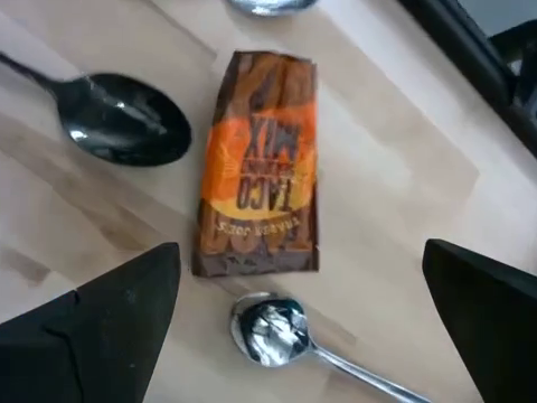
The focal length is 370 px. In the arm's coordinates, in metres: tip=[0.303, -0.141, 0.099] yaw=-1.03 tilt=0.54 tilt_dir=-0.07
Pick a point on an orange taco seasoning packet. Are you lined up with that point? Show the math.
Orange taco seasoning packet: pixel (257, 235)
Spot straight below the gripper: (235, 245)
Error right in the image ≈ 0.013 m
Error up in the image ≈ 0.006 m
Image right, in the arm's axes = (cos(yaw), sin(yaw)) = (cos(-1.03), sin(-1.03)) = (0.515, -0.857)
Image up, in the arm's axes = (-sin(yaw), cos(yaw)) = (0.857, 0.515)
Move = error right · image right + error up · image up = 0.013 · (0.515, -0.857) + 0.006 · (0.857, 0.515) = (0.012, -0.008) m
Target = tip + move = (0.303, -0.141) + (0.012, -0.008) = (0.315, -0.149) m
Length of the move = √(0.012² + (-0.008)²) = 0.014 m
Lined up (within 0.02 m)? 0.014 < 0.02, so yes
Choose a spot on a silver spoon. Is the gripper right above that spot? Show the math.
Silver spoon: pixel (270, 325)
Spot straight below the gripper: (235, 245)
Error right in the image ≈ 0.019 m
Error up in the image ≈ -0.044 m
Image right, in the arm's axes = (cos(yaw), sin(yaw)) = (cos(-1.03), sin(-1.03)) = (0.515, -0.857)
Image up, in the arm's axes = (-sin(yaw), cos(yaw)) = (0.857, 0.515)
Move = error right · image right + error up · image up = 0.019 · (0.515, -0.857) + (-0.044) · (0.857, 0.515) = (-0.028, -0.039) m
Target = tip + move = (0.303, -0.141) + (-0.028, -0.039) = (0.275, -0.180) m
Length of the move = √((-0.028)² + (-0.039)²) = 0.048 m
Lined up (within 0.02 m)? 0.048 ≥ 0.02, so no
